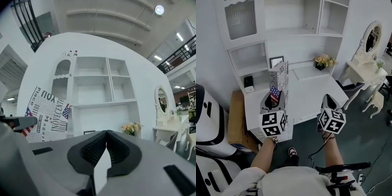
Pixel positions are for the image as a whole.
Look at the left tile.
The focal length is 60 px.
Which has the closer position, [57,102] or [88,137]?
[88,137]

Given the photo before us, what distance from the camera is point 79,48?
1.019 meters

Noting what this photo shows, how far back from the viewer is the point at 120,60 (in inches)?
30.51

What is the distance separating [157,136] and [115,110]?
3.059 ft

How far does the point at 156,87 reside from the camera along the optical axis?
3.194 ft

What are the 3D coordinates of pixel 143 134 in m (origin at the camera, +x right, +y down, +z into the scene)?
(0.720, 0.598, 0.715)

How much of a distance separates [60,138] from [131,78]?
868 mm

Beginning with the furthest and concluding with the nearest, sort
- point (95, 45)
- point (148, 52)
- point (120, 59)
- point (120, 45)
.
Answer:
point (148, 52), point (120, 45), point (95, 45), point (120, 59)

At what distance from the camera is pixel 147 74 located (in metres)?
1.086

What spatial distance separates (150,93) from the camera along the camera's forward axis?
0.943 meters

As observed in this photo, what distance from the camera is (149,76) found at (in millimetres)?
1074

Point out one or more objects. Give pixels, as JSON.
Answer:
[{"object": "book", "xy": [47, 116]}]

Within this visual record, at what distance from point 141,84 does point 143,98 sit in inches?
11.63

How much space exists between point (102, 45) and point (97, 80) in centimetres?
110.8

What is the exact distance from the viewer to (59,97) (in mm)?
556

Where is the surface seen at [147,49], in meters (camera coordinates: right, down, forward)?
(3.776, -3.994, 3.087)

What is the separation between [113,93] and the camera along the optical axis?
0.616 metres

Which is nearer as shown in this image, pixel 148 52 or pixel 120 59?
pixel 120 59
